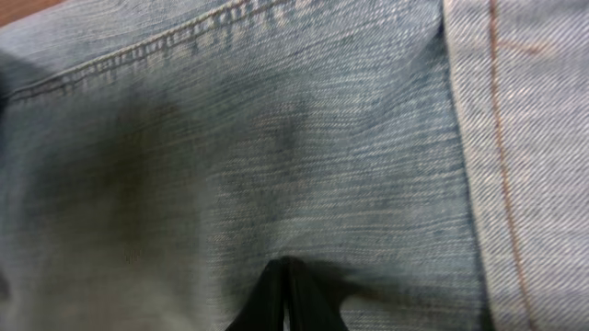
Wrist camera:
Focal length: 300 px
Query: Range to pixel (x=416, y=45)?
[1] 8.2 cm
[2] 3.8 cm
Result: [1]
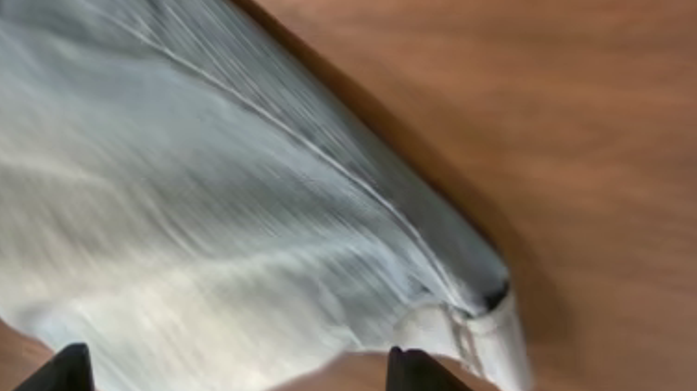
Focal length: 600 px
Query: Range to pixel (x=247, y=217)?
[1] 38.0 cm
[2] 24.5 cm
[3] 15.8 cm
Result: [2]
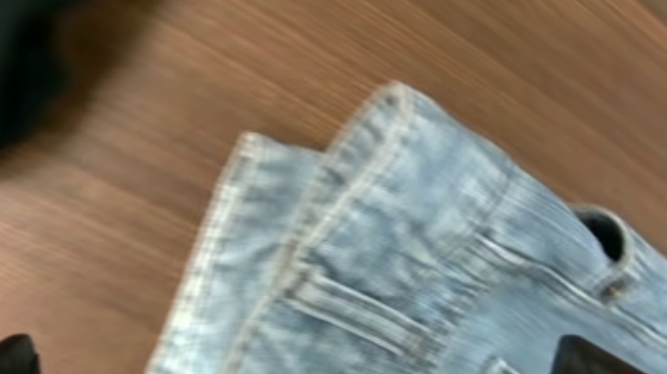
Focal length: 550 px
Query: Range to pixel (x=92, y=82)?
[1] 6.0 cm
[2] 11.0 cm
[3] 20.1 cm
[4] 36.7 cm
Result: [3]
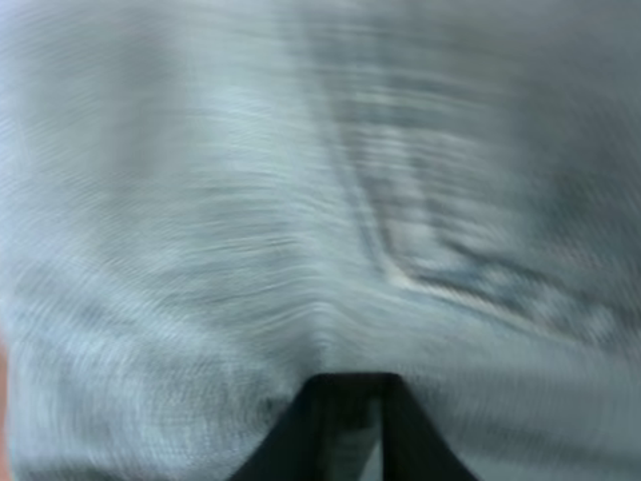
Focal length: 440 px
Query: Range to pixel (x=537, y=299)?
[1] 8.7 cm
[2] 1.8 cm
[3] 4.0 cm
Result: [1]
